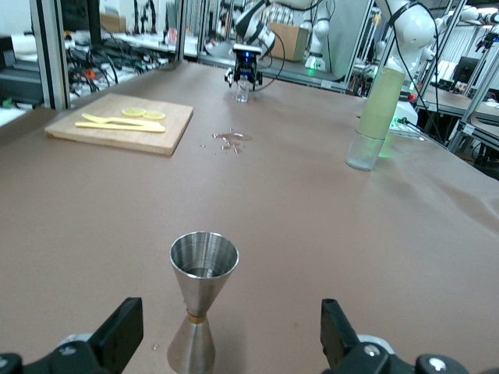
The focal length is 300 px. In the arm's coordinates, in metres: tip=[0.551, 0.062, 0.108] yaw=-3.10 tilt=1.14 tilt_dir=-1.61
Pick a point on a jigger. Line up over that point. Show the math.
Jigger: at (198, 300)
Going straight down, the gripper lands: below the image
Offset right in the image ~ -0.022 m
Offset up in the image ~ 0.029 m
Image right, in the arm's axes = (cos(yaw), sin(yaw)) = (cos(-3.10), sin(-3.10)) = (-0.999, -0.042)
Image up, in the arm's axes = (-sin(yaw), cos(yaw)) = (0.042, -0.999)
Move = offset right * image right + offset up * image up = -0.022 * (-0.999, -0.042) + 0.029 * (0.042, -0.999) = (0.023, -0.028) m
New position = tip + move = (0.551, 0.062) + (0.023, -0.028) = (0.574, 0.034) m
Distance to move = sqrt(0.023**2 + (-0.028)**2) = 0.036 m
Lined up to begin with (within 0.02 m)? 0.036 >= 0.02, so no
